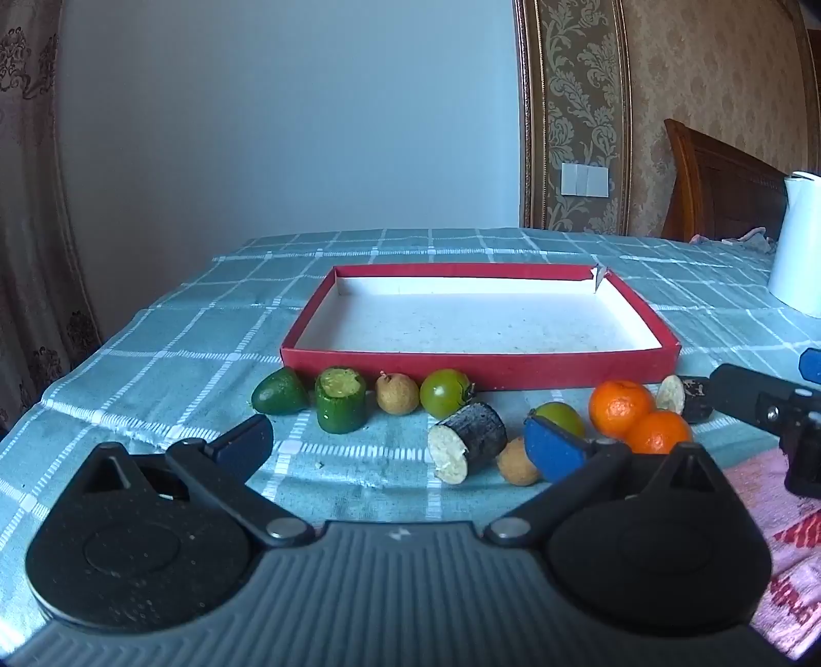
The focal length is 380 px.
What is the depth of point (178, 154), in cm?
76.4
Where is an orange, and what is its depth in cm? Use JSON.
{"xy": [617, 404], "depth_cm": 20.1}
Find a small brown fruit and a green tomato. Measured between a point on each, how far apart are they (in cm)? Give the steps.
Small brown fruit: pixel (397, 392), depth ≈ 24.2 cm
Green tomato: pixel (446, 390), depth ≈ 23.0 cm
Gap in the image plane ≈ 3.0 cm
Depth gap = 24.2 − 23.0 = 1.2 cm
Straight-line distance = √(gap in the image plane² + depth gap²) = √(3.0² + 1.2²) = 3.2 cm
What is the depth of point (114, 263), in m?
0.819
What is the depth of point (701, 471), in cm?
6.7
